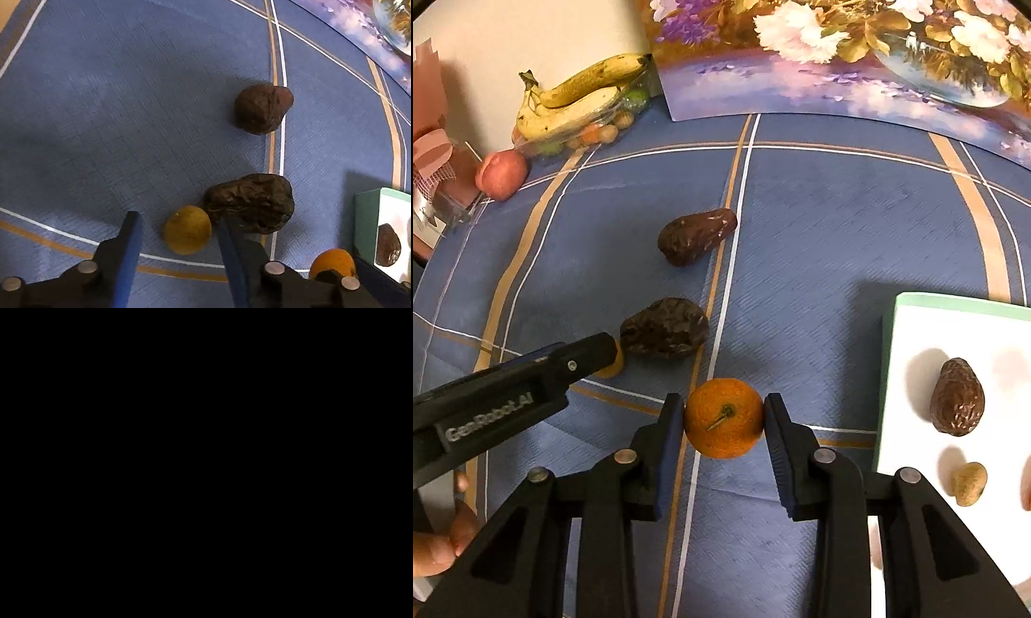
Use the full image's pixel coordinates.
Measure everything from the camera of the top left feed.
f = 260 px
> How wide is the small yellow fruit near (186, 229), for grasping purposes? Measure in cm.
around 2.6 cm
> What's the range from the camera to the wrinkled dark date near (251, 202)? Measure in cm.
around 13.8 cm
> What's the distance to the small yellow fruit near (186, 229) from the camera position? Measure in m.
around 0.125 m
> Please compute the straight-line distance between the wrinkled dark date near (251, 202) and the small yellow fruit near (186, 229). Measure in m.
around 0.040 m
